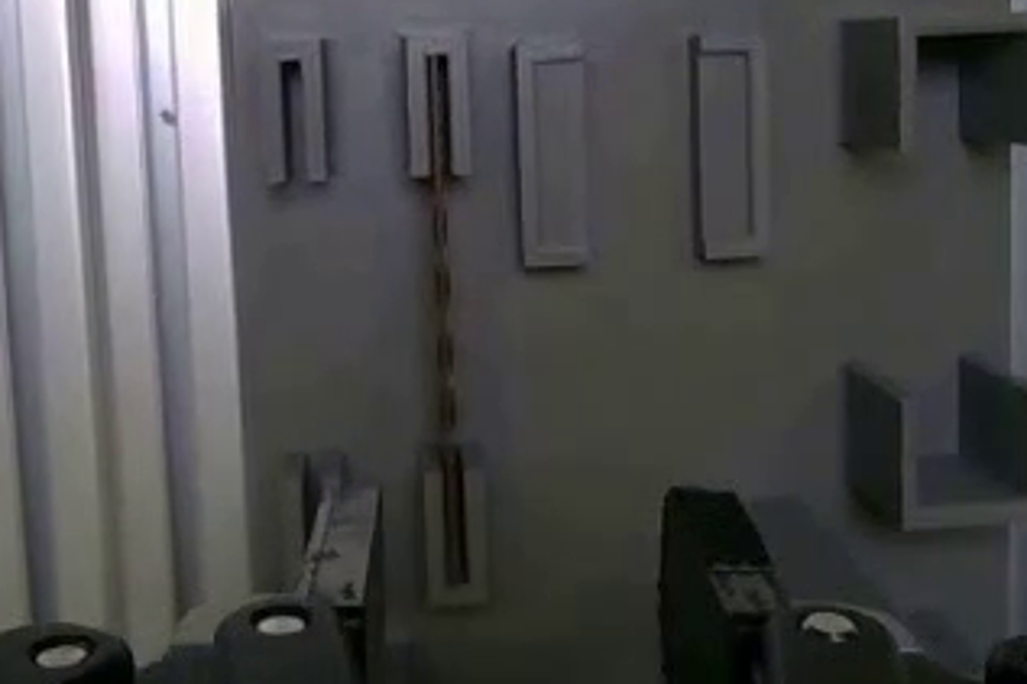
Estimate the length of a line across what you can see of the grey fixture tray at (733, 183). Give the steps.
Actual size: about 20.6 cm
Edges: (245, 381), (1006, 352)
Apparent size = sqrt((1006 - 245)^2 + (381 - 352)^2) = 762 px
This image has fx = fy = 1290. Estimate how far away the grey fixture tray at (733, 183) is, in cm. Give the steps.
Distance = focal length * actual size / apparent size = 1290 * 20.6 / 762 = 34.9 cm
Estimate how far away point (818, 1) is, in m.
0.336
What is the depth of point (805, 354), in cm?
34.4
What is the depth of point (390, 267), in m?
0.337
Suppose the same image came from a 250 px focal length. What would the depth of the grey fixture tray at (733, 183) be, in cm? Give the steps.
Distance = focal length * actual size / apparent size = 250 * 20.6 / 762 = 6.8 cm
